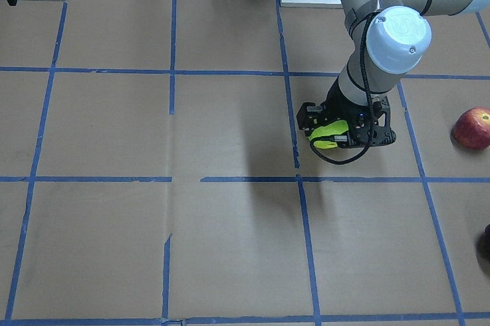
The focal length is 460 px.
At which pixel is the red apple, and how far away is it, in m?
(475, 128), 0.870 m
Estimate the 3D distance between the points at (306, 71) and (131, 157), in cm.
41.2
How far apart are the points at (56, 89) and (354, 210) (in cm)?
62.0
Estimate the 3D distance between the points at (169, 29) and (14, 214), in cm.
49.3
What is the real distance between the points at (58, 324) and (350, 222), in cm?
51.6
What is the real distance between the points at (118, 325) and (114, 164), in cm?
27.5
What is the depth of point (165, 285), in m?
0.763
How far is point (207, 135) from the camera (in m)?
0.903
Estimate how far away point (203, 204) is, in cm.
83.2
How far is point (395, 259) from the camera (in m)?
0.798
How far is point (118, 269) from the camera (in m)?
0.769
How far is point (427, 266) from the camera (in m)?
0.797
